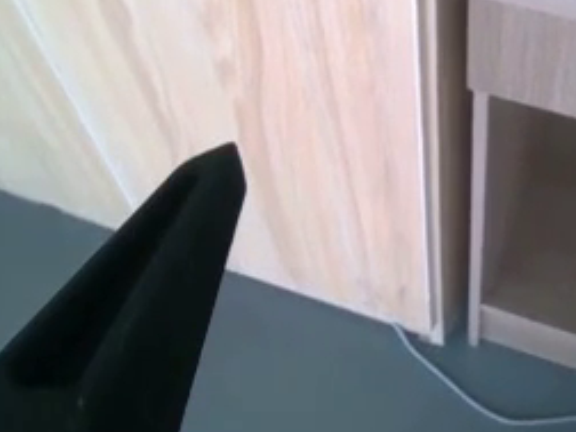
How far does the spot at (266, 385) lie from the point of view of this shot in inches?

46.1 in

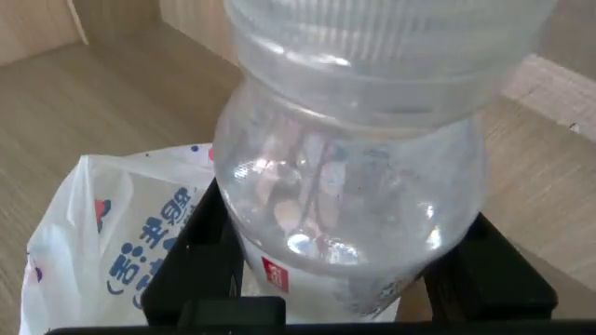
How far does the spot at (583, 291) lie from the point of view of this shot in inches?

14.5 in

